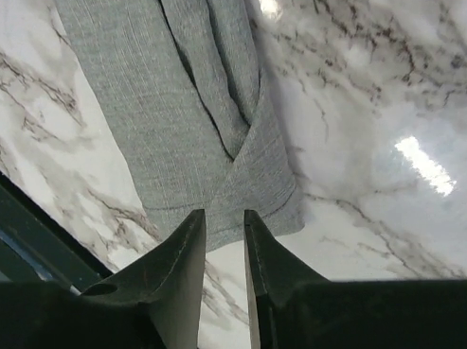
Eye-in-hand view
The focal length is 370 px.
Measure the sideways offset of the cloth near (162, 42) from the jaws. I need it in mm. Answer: 26 mm left
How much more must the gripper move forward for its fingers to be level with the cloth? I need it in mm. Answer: about 59 mm
